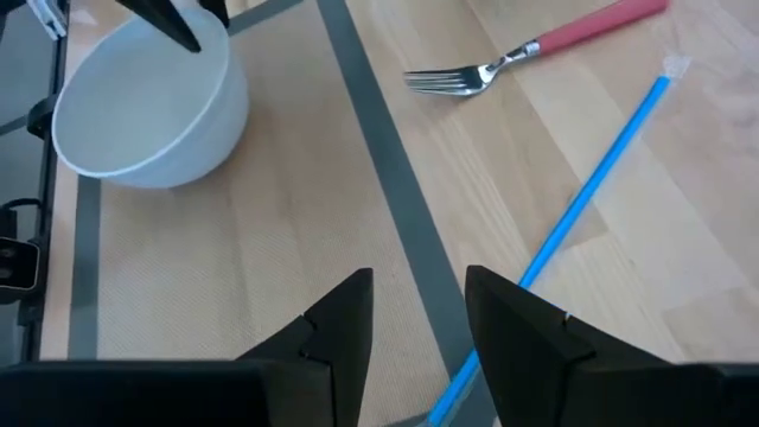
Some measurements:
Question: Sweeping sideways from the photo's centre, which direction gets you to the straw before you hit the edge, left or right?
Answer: Right.

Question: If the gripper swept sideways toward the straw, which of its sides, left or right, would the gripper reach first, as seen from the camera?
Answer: Left.

